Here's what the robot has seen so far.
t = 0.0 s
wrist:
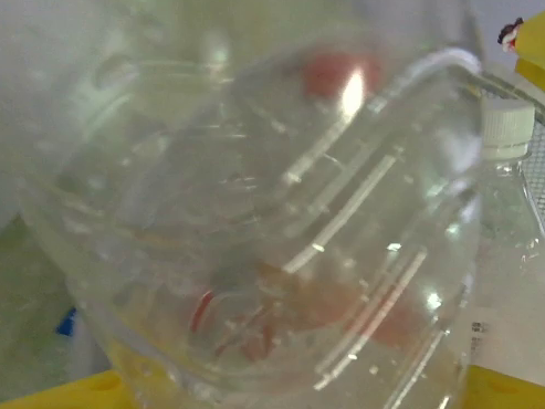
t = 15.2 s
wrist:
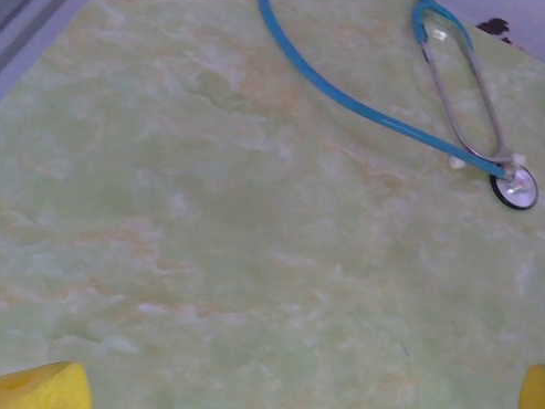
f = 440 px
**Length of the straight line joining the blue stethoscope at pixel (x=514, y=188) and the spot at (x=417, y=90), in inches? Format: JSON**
{"result_in": 5}

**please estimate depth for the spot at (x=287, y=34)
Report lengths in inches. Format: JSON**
{"result_in": 15}

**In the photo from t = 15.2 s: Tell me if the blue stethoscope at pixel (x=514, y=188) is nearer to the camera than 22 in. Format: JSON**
{"result": true}

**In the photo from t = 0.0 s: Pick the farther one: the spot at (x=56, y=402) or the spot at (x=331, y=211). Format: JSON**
{"result": "spot at (x=331, y=211)"}

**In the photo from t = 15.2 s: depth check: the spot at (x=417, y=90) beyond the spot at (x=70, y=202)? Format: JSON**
{"result": true}

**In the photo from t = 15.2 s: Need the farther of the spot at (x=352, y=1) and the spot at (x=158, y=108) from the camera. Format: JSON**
{"result": "spot at (x=352, y=1)"}

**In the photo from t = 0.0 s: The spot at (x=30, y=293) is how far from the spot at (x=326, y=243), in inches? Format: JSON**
{"result_in": 11}

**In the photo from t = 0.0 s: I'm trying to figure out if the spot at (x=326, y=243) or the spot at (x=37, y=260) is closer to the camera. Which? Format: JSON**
{"result": "spot at (x=326, y=243)"}

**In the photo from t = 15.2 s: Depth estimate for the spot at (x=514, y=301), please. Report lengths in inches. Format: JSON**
{"result_in": 12}

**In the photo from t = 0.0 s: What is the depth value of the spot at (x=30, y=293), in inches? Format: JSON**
{"result_in": 14}

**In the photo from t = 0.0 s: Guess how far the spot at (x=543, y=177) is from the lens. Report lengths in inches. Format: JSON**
{"result_in": 9}

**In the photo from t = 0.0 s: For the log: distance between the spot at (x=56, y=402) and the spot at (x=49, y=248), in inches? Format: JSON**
{"result_in": 13}

